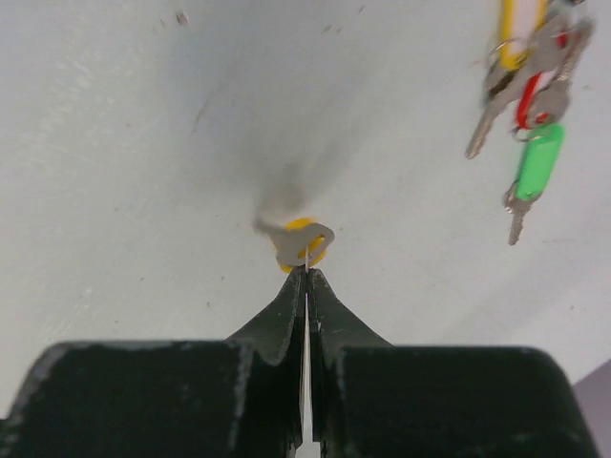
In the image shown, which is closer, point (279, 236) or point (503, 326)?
point (279, 236)

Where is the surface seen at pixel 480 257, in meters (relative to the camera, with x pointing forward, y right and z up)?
(0.260, 0.119, -0.018)

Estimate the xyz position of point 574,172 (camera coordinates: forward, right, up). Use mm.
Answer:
(240, 172, 39)

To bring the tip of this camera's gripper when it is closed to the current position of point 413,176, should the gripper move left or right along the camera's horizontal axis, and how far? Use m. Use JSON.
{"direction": "right", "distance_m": 0.059}

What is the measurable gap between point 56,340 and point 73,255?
59 millimetres

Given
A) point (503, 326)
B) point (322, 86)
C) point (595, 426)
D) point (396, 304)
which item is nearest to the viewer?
point (322, 86)

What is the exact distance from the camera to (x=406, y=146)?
0.194 metres

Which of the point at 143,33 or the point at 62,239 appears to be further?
the point at 62,239

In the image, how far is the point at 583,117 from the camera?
0.713 ft

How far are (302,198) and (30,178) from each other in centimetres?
12.0

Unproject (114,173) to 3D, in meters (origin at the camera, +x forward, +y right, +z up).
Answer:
(0.161, -0.085, 0.025)

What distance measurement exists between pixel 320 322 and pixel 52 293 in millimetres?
163

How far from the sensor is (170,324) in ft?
0.711

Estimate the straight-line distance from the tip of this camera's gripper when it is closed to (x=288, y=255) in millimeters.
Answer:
60

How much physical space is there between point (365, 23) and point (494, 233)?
0.164m

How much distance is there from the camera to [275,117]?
0.549ft

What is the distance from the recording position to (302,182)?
0.189 meters

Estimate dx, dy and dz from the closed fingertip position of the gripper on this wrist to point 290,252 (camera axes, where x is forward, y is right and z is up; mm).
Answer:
(58, -9, 5)

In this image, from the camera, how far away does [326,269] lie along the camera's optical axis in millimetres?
226

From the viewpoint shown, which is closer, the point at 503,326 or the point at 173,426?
the point at 173,426

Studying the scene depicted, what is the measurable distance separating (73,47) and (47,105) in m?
0.025

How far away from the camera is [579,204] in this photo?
25.9cm

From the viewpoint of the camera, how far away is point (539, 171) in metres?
0.220

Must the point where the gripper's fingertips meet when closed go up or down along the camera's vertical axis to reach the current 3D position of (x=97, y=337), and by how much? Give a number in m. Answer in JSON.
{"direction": "down", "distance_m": 0.043}

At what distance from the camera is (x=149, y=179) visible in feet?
0.548

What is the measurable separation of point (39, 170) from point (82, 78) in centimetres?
4.3

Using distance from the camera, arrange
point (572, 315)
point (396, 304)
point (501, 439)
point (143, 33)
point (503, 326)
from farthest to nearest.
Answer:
point (572, 315) → point (503, 326) → point (396, 304) → point (143, 33) → point (501, 439)
